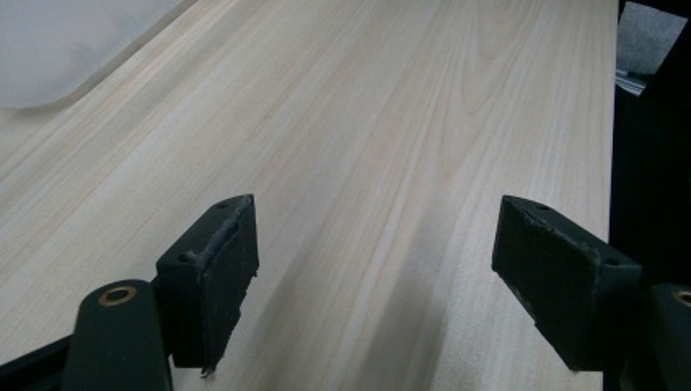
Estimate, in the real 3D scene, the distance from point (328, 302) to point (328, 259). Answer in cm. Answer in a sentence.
Point (328, 302) and point (328, 259) sit about 1.5 centimeters from each other.
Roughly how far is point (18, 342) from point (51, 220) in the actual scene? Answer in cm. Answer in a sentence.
In the real scene, point (18, 342) and point (51, 220) are separated by 4.1 centimeters, point to point.
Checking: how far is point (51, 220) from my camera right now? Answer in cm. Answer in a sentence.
Looking through the camera, point (51, 220) is about 12.5 centimeters away.
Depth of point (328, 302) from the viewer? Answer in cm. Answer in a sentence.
Looking through the camera, point (328, 302) is about 12.1 centimeters away.
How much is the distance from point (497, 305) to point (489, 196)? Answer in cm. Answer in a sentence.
A string stretched from point (497, 305) to point (489, 196) would measure 4.5 centimeters.
